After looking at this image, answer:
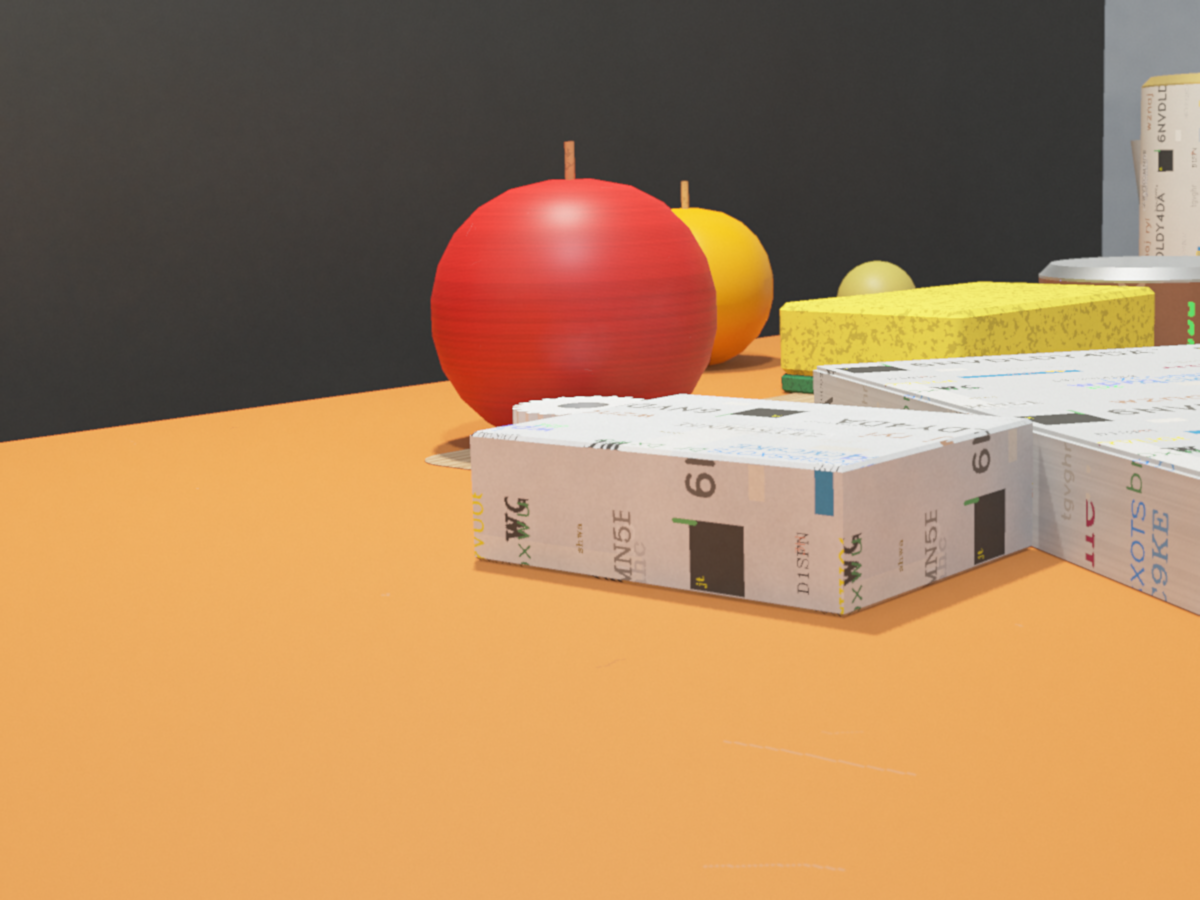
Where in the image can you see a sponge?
[960,325]

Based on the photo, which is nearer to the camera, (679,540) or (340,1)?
(679,540)

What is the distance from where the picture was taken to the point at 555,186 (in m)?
0.492

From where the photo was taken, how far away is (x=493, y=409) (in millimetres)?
492

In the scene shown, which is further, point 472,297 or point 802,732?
point 472,297

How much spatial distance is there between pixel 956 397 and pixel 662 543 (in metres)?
0.102

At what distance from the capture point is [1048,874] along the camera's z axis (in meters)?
0.197

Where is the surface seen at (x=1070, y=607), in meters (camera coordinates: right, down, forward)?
(0.079, 0.027, 0.313)

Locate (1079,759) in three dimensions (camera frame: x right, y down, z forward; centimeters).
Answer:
(6.1, 3.9, 23.5)

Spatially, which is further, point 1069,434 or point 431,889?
point 1069,434

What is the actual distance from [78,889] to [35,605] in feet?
0.476

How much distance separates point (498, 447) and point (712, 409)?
0.051 meters

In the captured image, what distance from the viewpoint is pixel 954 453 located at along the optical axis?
33.4cm

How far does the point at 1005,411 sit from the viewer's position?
14.99 inches

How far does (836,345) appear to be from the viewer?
0.595 metres

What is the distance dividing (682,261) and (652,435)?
0.145 metres

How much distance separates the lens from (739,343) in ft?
2.244

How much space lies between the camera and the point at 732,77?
1049 mm
